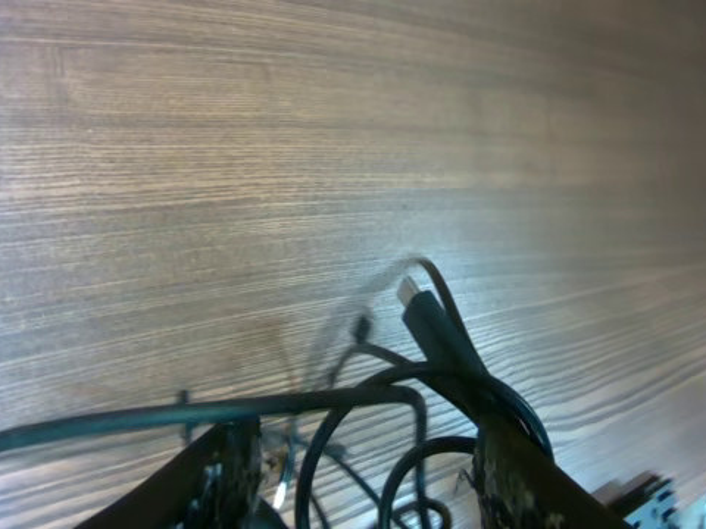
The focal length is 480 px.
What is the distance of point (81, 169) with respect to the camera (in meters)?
0.30

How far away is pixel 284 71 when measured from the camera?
36.6cm

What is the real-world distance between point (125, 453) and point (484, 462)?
0.27 m

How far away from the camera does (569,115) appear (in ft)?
1.70

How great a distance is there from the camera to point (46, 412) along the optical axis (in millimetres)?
276

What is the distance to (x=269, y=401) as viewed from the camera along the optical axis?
1.099ft

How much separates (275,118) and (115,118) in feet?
0.35

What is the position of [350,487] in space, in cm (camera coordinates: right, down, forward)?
(-0.1, 16.7, 35.6)

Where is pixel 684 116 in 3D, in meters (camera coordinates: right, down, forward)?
(0.460, -0.205, 0.635)

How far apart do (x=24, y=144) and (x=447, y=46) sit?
1.155ft

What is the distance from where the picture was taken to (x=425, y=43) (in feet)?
1.42

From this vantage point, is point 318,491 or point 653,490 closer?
point 318,491

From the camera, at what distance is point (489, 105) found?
463mm

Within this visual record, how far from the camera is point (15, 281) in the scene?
0.28 meters

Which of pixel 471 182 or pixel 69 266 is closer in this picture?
pixel 69 266

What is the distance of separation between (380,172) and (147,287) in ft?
0.65

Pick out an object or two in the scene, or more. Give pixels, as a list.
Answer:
- cables [440, 346]

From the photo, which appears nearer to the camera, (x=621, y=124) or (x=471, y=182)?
(x=471, y=182)
